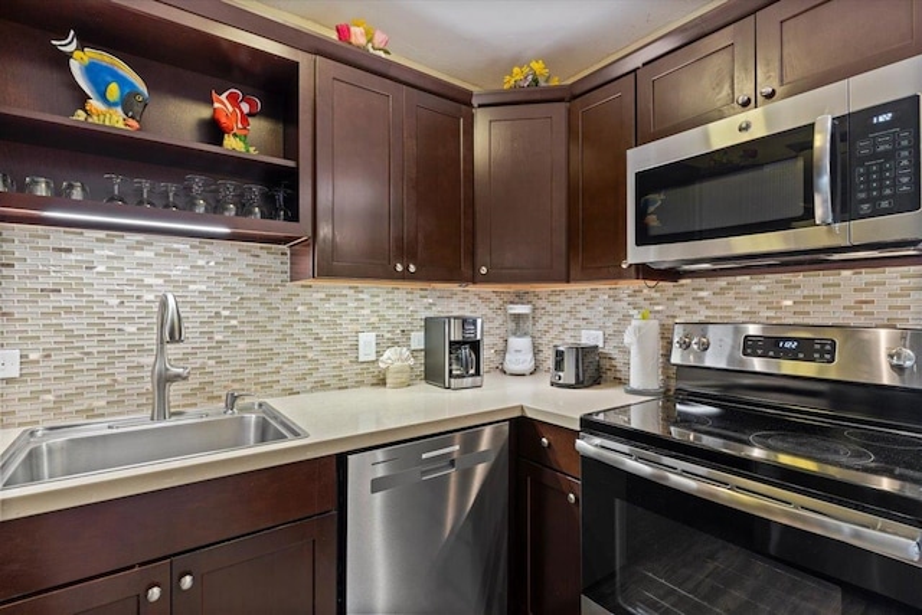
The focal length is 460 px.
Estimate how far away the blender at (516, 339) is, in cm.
231.4
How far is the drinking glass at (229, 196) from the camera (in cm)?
150.3
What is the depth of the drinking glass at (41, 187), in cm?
124.2
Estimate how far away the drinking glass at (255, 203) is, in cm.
153.1
